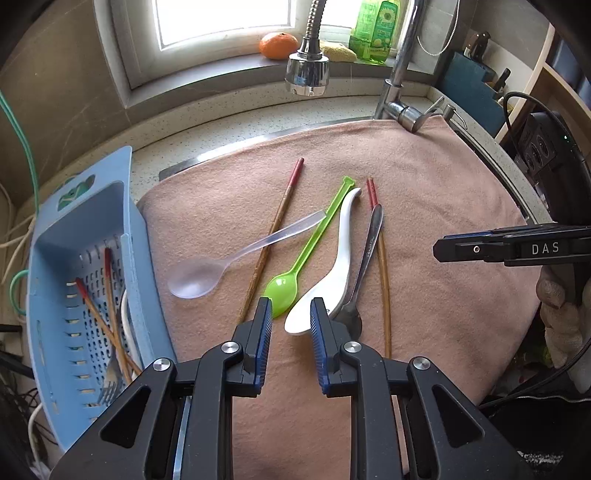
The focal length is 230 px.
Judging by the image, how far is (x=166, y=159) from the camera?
30.9 centimetres

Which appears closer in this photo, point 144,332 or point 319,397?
point 144,332

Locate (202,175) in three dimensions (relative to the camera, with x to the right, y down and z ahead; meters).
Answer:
(-0.103, -0.081, 0.239)

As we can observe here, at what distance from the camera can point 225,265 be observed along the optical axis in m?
0.19

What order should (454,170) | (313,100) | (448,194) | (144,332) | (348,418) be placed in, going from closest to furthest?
(144,332) → (348,418) → (448,194) → (454,170) → (313,100)

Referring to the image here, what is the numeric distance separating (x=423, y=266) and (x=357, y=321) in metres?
0.10

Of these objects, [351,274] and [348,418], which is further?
[351,274]

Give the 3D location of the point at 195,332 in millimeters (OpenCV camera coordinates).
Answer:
(-78, 71, 164)

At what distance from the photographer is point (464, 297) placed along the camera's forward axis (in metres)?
0.19

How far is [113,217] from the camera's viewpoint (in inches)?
8.05

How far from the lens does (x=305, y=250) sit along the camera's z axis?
203 millimetres

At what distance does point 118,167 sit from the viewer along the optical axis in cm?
18.3

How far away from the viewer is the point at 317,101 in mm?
406

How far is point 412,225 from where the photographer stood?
224 millimetres

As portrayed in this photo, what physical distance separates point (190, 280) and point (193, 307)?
2.4 centimetres

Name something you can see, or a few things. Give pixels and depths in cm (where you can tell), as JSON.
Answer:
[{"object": "clear frosted spoon", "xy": [207, 273]}, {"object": "pink towel", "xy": [425, 207], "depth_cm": 23.7}, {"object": "pale blue perforated basket", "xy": [48, 295]}, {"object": "lime-green spoon", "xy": [296, 270], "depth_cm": 19.5}, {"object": "silver spoon", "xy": [364, 259], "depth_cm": 19.8}, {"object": "white spoon", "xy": [332, 277], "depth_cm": 18.6}]

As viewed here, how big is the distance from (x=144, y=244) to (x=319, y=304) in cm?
18.5

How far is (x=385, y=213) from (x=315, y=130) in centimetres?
14.8
